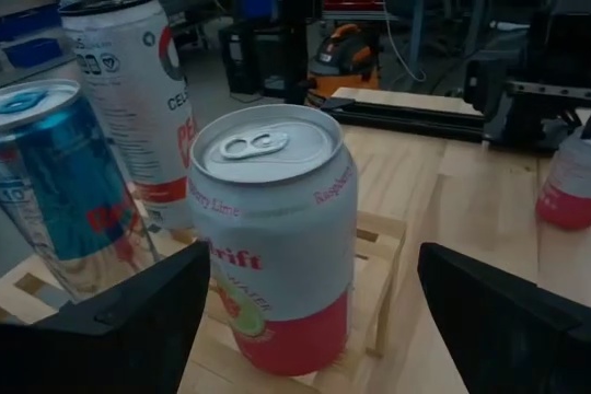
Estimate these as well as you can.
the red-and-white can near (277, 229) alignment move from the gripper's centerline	0.014m to the left; 0.008m up
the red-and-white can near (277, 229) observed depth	0.114m
